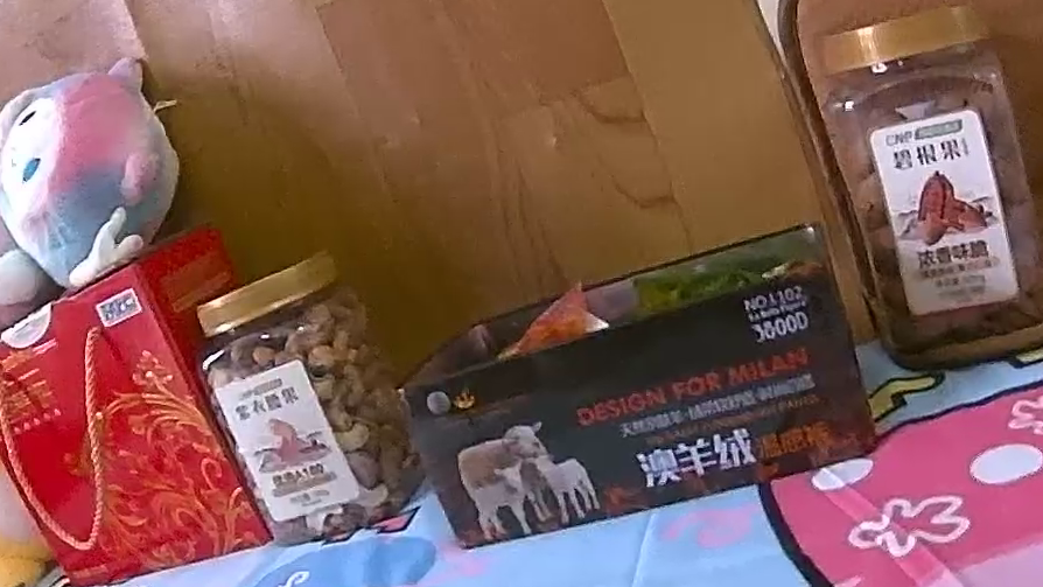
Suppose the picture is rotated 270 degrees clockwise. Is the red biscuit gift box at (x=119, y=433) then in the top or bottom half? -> bottom
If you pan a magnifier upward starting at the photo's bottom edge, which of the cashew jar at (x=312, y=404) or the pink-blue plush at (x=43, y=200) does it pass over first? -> the cashew jar
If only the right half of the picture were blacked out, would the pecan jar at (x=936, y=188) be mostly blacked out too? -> yes
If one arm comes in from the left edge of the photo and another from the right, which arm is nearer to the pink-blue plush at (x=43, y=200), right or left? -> left
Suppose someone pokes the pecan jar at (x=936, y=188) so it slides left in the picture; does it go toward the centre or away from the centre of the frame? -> toward the centre
